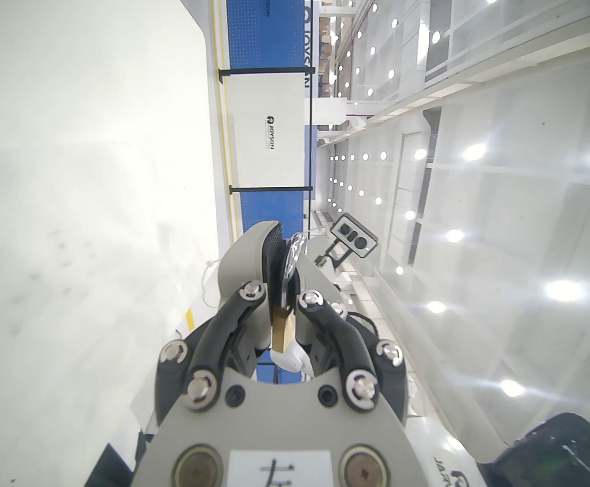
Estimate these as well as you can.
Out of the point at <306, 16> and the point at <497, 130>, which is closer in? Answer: point at <306, 16>
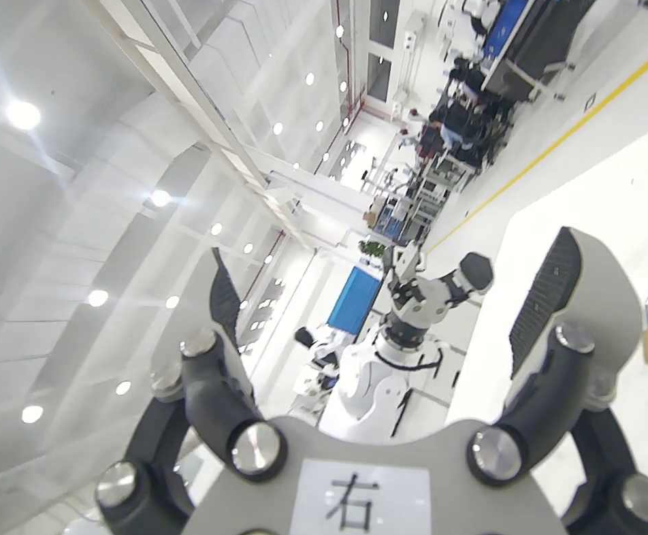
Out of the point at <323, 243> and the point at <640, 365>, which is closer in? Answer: point at <640, 365>
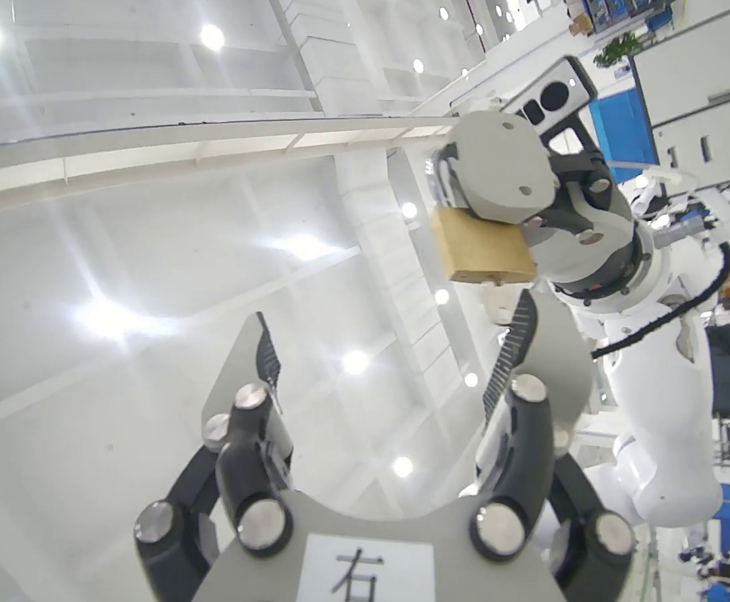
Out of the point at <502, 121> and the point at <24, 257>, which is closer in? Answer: point at <502, 121>
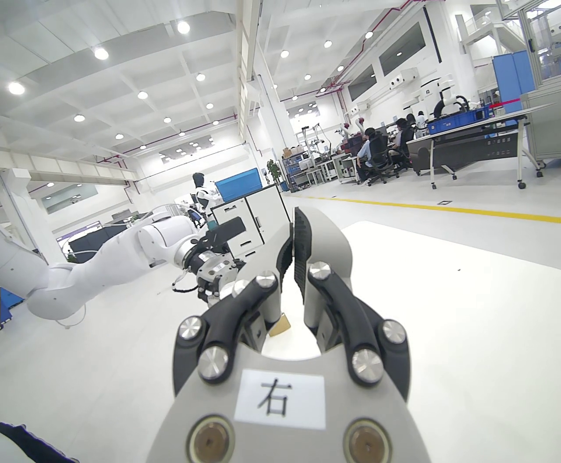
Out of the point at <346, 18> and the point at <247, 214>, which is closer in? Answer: point at <247, 214>
